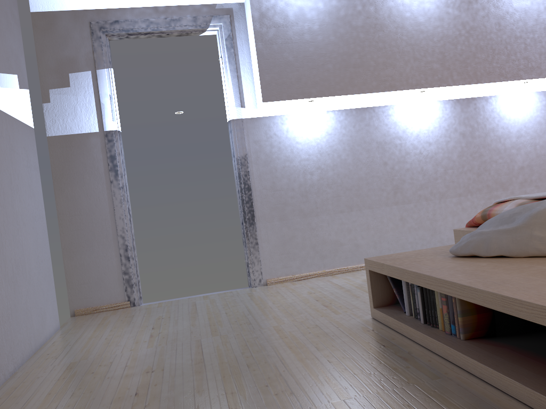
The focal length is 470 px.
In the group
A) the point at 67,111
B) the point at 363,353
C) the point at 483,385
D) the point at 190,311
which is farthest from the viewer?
the point at 67,111

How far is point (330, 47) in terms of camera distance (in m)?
3.56

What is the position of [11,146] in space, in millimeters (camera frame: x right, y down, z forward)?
(-1435, -320, 2594)

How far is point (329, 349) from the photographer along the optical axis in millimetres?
2001

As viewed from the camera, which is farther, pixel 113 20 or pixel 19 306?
pixel 113 20

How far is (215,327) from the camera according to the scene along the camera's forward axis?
8.57 feet

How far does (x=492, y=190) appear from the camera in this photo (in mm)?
4052

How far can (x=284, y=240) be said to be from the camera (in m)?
3.71

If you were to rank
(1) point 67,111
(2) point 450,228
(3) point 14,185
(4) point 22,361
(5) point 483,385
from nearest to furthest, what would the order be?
(5) point 483,385 → (4) point 22,361 → (3) point 14,185 → (1) point 67,111 → (2) point 450,228

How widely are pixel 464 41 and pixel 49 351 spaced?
3.65 meters

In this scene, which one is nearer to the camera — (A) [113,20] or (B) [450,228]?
(A) [113,20]

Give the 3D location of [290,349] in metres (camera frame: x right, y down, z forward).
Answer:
(0.08, 0.63, 2.07)

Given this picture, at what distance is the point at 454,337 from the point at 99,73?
296 cm

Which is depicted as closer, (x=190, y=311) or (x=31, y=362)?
(x=31, y=362)

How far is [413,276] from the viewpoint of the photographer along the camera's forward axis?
1.90m

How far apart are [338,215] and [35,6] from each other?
2715 mm

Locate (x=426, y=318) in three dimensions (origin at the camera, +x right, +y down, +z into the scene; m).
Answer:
(0.65, 0.48, 2.00)

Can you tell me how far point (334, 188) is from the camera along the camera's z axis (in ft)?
12.4

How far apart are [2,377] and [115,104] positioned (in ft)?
6.80

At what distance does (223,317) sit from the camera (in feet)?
9.25

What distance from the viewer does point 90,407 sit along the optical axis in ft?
5.58

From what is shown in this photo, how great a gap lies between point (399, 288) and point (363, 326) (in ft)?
0.82

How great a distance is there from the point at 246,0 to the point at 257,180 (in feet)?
4.45
